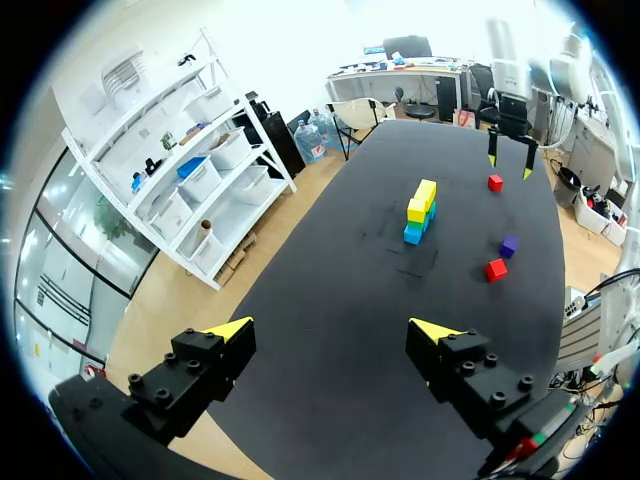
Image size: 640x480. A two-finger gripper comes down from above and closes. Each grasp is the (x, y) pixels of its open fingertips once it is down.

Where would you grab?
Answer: [[408, 200], [439, 210]]

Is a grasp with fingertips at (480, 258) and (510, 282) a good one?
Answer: Yes

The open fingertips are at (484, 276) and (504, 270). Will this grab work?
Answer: Yes

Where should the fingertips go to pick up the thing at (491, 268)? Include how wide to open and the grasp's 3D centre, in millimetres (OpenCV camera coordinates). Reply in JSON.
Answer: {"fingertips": [[482, 258], [504, 290]], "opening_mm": 79, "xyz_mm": [308, 55, 305]}

